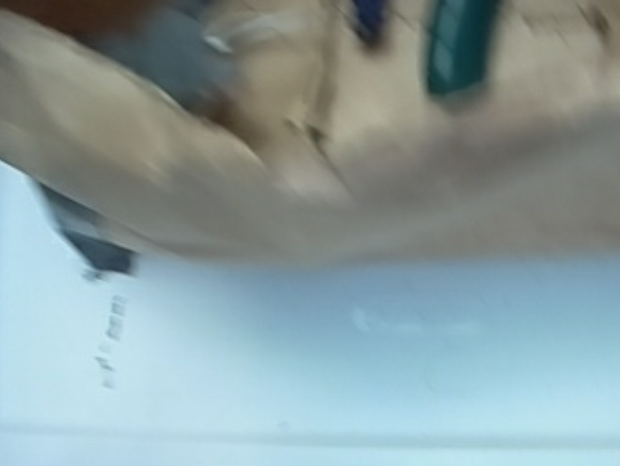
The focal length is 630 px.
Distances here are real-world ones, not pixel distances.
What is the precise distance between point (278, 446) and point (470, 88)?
0.481 ft

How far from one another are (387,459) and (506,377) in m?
0.05

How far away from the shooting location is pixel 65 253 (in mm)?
265

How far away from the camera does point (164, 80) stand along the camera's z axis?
0.22m

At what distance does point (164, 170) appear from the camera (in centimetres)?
11.5

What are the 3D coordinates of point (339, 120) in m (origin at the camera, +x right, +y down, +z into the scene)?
(0.011, -0.043, 0.244)

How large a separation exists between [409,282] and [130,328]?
11.2 centimetres

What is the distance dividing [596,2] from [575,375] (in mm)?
136

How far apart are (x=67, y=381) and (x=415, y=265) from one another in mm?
146

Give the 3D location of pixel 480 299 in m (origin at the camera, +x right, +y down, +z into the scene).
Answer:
(0.061, 0.023, 0.221)

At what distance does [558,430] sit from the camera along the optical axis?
0.20m

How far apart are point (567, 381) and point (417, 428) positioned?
0.182 ft

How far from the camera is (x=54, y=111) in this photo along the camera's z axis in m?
0.13

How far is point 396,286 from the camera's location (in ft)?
0.75

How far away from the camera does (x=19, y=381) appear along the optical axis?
0.850 feet

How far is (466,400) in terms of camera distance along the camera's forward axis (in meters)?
0.21

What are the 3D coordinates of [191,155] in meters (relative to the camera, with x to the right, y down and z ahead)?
(-0.020, -0.013, 0.110)

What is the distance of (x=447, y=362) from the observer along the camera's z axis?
21.9 centimetres
